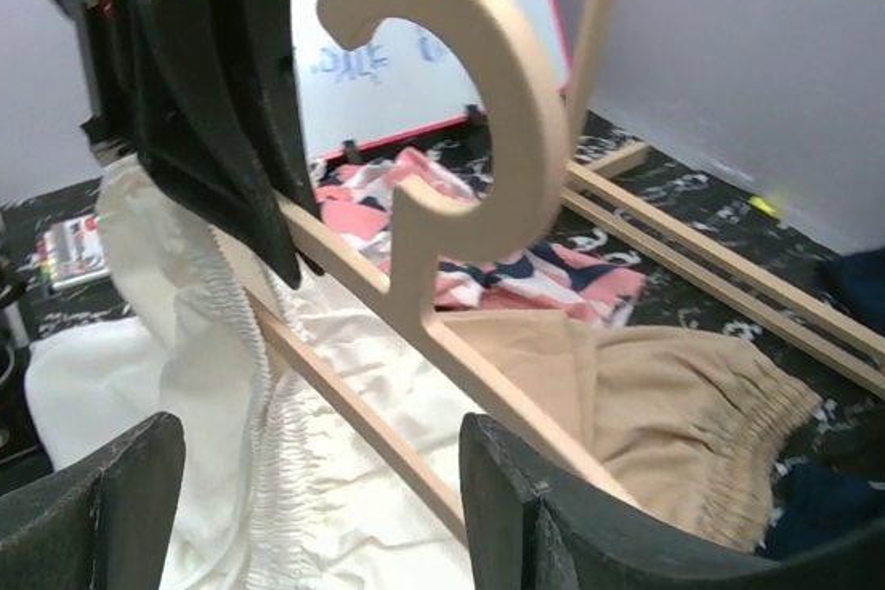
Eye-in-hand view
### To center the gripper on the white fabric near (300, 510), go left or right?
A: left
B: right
A

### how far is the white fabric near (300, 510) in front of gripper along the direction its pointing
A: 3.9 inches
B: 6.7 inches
A

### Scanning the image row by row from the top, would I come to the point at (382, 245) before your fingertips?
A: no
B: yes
B

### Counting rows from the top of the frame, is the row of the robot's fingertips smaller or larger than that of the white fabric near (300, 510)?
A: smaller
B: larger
A

